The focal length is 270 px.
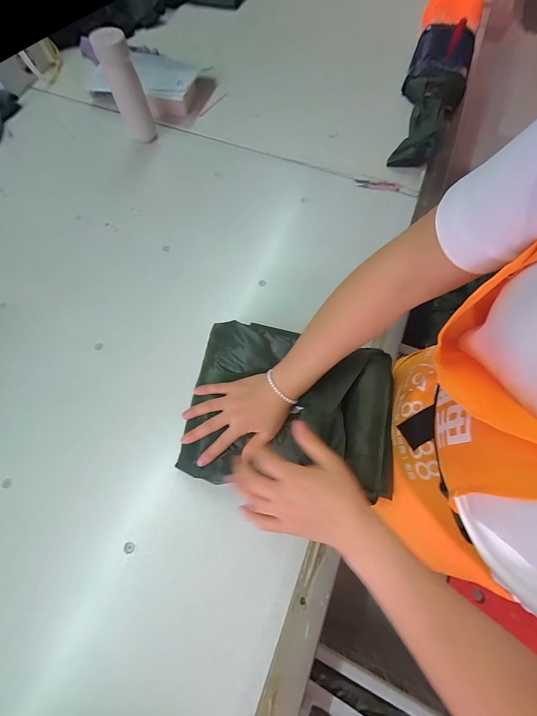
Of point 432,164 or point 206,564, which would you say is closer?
point 206,564

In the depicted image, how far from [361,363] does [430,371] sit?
0.091 meters

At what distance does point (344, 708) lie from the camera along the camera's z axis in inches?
24.12

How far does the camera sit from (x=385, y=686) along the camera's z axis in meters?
0.656

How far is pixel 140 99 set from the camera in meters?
0.594

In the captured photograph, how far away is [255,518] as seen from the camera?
28.9 centimetres

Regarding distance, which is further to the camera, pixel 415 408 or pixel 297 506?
pixel 415 408

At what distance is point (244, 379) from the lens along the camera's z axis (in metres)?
0.401

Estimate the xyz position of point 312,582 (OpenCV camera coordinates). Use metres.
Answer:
(0.061, 0.308, 0.369)

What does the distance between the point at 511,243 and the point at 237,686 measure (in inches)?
23.19

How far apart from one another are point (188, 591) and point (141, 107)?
39.28 inches

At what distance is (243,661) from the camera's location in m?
0.374

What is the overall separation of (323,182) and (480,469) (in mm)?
673

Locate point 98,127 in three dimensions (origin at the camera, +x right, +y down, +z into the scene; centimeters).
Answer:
(-41.7, -56.4, 66.0)

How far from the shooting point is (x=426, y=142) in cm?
64.8

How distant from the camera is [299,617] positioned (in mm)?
361

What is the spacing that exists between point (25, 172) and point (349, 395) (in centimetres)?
96.9

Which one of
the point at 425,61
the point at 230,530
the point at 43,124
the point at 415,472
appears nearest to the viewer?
the point at 415,472

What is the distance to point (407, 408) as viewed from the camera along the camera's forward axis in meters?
0.343

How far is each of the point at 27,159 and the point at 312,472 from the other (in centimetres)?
99.3

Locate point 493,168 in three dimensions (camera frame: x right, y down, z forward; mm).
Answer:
(169, -143, 203)

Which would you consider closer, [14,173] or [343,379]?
[343,379]

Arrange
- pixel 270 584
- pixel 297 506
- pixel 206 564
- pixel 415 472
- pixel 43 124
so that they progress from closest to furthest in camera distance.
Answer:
pixel 297 506 < pixel 415 472 < pixel 270 584 < pixel 206 564 < pixel 43 124
